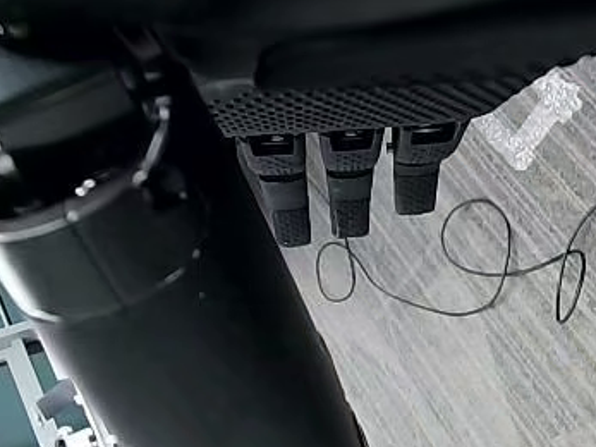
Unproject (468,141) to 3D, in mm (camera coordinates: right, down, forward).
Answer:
(290, -135, 918)

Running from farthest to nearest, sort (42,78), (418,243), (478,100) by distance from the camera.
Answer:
1. (418,243)
2. (478,100)
3. (42,78)

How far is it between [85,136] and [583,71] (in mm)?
809

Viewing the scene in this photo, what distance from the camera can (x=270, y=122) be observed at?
0.094 metres

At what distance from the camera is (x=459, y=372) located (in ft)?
3.523

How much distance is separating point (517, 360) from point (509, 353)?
0.022 metres

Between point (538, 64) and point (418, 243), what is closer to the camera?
point (538, 64)

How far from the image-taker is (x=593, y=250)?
2.514ft

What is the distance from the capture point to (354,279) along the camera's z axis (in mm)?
1328

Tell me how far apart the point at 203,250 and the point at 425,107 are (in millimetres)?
50

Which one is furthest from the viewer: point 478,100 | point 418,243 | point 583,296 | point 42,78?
point 418,243

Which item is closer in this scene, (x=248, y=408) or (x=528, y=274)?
(x=248, y=408)

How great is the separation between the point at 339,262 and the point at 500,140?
0.601m

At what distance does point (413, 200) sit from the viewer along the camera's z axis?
178mm

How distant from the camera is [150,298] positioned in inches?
2.23

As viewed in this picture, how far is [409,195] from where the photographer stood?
174 millimetres

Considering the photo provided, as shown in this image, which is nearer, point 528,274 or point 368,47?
point 368,47

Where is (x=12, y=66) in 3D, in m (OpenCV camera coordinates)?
(-0.027, -0.015, 0.053)

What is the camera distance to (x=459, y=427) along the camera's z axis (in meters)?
1.117

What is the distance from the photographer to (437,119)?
3.76 inches

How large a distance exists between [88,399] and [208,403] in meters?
0.016

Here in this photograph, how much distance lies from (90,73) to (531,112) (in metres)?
0.850

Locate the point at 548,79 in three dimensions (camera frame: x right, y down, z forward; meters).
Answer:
(0.353, -0.197, 0.773)
